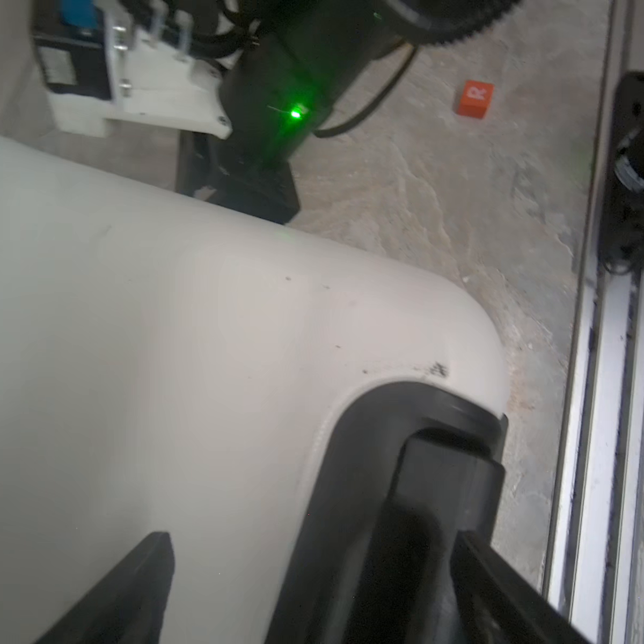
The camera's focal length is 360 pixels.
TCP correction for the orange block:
17.0 cm to the right, then 12.1 cm up.
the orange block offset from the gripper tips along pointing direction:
39.1 cm.
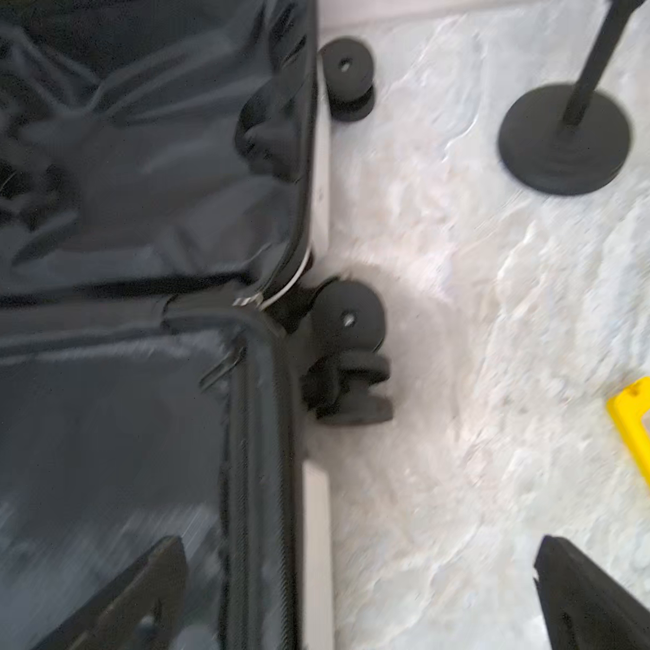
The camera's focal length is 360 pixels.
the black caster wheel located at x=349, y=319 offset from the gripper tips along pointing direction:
20.0 cm.
